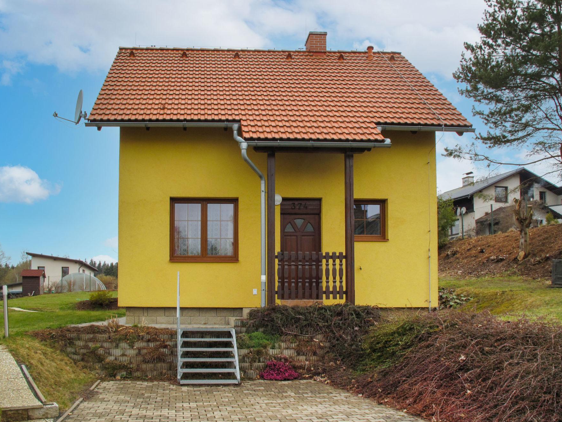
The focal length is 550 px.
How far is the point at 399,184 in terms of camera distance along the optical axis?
12704 mm

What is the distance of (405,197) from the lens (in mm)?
12670

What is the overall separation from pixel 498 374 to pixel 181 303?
7217mm

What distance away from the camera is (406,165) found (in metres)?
12.7

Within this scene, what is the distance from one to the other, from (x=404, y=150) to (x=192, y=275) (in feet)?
18.4

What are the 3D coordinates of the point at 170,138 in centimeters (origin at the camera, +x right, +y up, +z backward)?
(-245, 162, -1239)

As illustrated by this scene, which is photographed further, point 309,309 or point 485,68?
point 485,68

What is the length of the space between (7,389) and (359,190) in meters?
8.03

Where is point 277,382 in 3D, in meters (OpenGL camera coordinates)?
(-0.05, -2.94, -9.46)

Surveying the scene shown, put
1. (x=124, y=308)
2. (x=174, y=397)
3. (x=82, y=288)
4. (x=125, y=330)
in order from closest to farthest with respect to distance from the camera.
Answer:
1. (x=174, y=397)
2. (x=125, y=330)
3. (x=124, y=308)
4. (x=82, y=288)

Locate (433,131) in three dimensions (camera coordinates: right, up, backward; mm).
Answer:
(3546, 1845, -12776)

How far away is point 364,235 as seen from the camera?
1267 cm

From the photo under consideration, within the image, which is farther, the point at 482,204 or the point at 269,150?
the point at 482,204

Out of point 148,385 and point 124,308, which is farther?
point 124,308

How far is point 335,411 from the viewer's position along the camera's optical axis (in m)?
7.28

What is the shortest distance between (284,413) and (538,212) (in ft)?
104

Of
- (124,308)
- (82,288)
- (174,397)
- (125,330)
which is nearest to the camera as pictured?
(174,397)

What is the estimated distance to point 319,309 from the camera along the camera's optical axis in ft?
35.5

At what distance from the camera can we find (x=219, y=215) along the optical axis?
1246 cm

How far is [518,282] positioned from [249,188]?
1031 centimetres

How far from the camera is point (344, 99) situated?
13.3m

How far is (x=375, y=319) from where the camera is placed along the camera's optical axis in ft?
35.0

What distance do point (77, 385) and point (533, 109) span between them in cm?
1666
